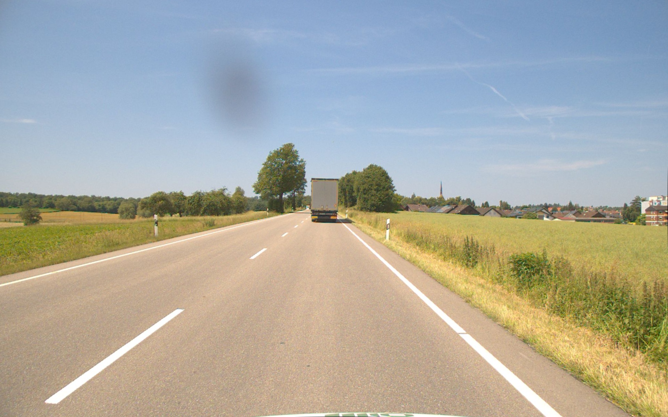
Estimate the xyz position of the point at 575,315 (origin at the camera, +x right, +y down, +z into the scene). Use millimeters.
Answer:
(3999, 1790, 9520)

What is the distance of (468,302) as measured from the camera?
9.34m

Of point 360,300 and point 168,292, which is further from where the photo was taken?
point 168,292

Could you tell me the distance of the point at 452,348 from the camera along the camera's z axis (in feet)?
20.3

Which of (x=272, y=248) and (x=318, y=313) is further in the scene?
(x=272, y=248)

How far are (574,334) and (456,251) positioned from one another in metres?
11.6

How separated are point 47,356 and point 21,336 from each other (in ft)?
3.49

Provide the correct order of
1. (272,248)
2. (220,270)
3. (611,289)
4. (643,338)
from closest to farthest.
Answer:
1. (643,338)
2. (611,289)
3. (220,270)
4. (272,248)

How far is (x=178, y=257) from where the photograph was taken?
16.4 metres

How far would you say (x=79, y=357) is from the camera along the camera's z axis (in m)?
5.70

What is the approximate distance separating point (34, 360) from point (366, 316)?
4.11 metres

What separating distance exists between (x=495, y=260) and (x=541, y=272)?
353cm

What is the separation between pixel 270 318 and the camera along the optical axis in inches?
303

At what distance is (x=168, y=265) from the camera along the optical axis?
47.0 ft

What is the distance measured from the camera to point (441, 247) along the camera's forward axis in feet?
73.3

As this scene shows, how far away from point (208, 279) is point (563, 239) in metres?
18.8

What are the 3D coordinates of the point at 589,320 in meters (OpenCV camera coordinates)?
(3.93, 1.74, 8.82)

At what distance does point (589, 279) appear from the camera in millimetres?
10048

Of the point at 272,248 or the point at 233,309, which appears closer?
the point at 233,309

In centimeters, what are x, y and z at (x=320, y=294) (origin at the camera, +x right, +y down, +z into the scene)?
(-33, 150, 987)

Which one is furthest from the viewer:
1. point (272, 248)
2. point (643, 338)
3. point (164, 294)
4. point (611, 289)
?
point (272, 248)

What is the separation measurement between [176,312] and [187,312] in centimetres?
16

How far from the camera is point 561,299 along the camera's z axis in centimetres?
1032
